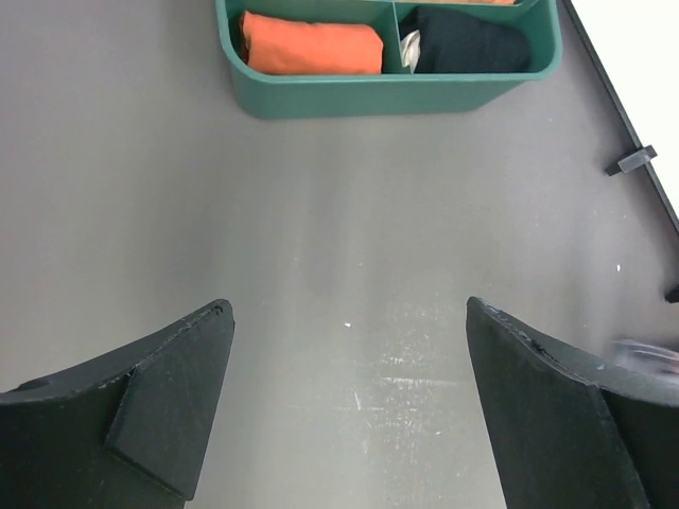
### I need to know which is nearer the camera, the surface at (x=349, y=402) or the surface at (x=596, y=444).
The surface at (x=596, y=444), I think.

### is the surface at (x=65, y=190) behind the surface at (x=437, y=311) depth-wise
no

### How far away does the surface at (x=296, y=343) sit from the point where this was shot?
About 319 millimetres.

